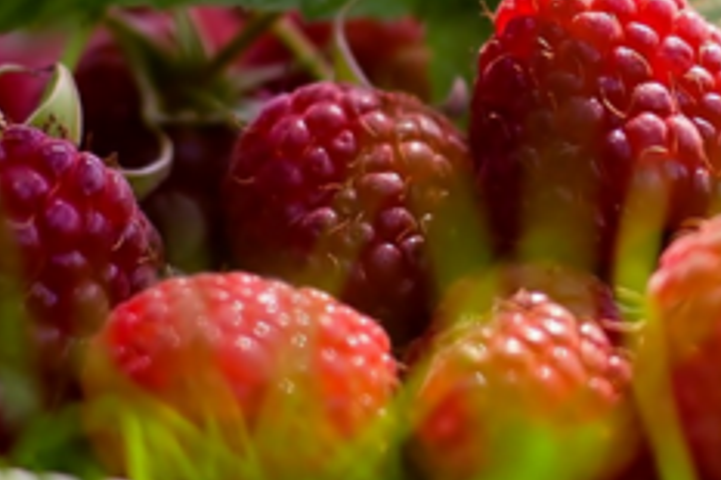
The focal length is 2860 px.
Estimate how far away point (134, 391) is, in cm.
17.6
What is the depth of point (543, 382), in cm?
17.5
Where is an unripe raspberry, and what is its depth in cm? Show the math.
Position in the image: (242, 385)
Endpoints: (85, 370), (391, 397)
Apparent span = √((391 − 85)² + (397 − 370)²) = 307 px
Real span ≈ 1.9 cm
Distance from the camera = focal length × real span ÷ apparent span = 2860 × 1.9 ÷ 307 = 17.7 cm
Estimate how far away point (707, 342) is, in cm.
17.6
